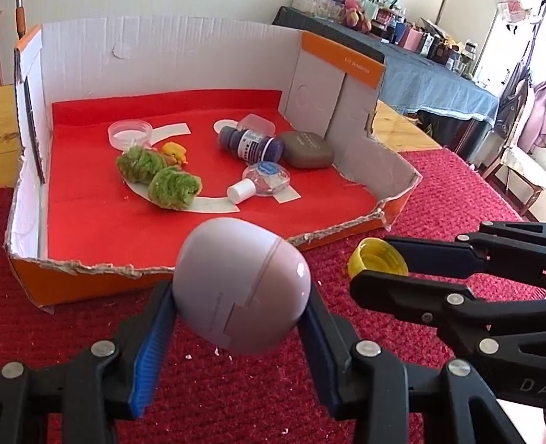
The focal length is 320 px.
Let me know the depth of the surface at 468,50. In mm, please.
1335 mm
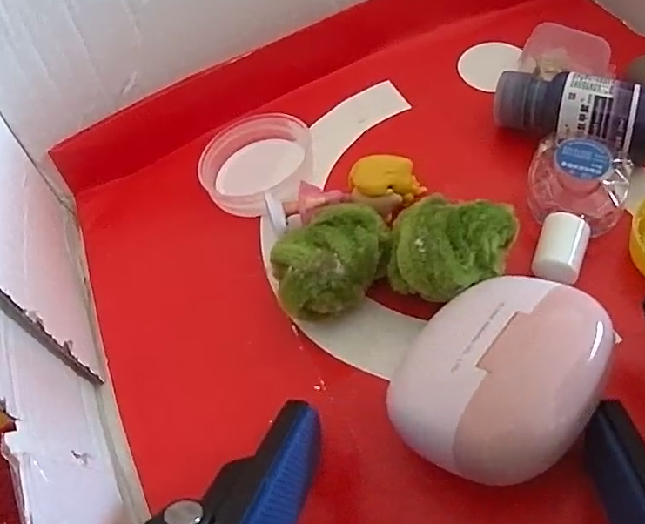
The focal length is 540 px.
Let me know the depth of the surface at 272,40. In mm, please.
197 mm
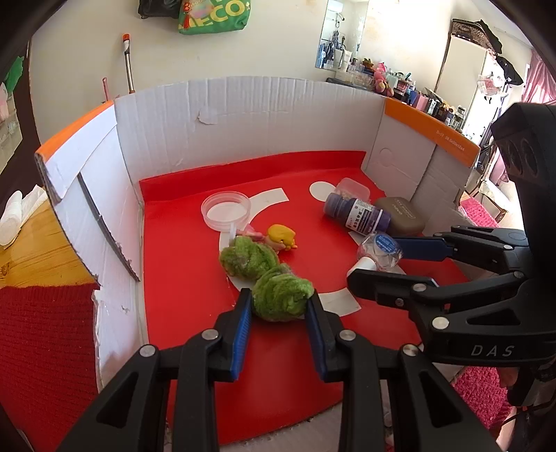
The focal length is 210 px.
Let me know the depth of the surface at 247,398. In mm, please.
88 mm
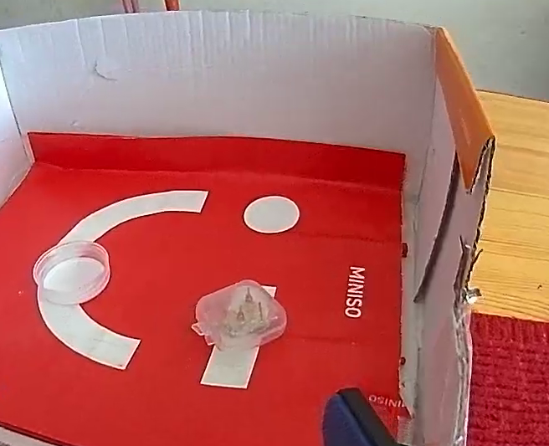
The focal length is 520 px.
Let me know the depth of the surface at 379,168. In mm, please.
311 mm
